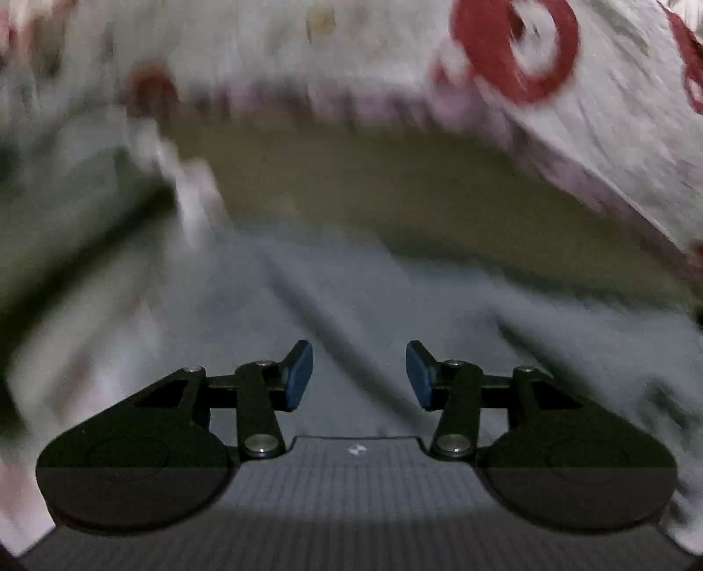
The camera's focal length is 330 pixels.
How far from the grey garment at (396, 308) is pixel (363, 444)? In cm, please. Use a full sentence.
The vector from pixel (363, 444) to the grey garment at (396, 308) has a length of 32.9 cm.

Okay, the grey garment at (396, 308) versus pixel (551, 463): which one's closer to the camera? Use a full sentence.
Between the grey garment at (396, 308) and pixel (551, 463), the one more in the foreground is pixel (551, 463).

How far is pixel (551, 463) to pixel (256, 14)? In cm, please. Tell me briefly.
Going straight from pixel (551, 463) to pixel (256, 14) covers 48.1 cm.

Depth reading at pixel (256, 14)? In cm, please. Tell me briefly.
The distance from the camera to pixel (256, 14) is 30.6 cm.

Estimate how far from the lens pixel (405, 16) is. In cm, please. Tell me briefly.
Pixel (405, 16) has a depth from the camera of 28.9 cm.

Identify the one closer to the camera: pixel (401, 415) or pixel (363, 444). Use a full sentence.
From the camera's viewpoint, the closer of pixel (401, 415) and pixel (363, 444) is pixel (363, 444).

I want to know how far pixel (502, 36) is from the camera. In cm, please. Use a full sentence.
From where the picture was taken, pixel (502, 36) is about 27.1 cm away.

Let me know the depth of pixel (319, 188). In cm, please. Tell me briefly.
The camera sees pixel (319, 188) at a depth of 43.8 cm.

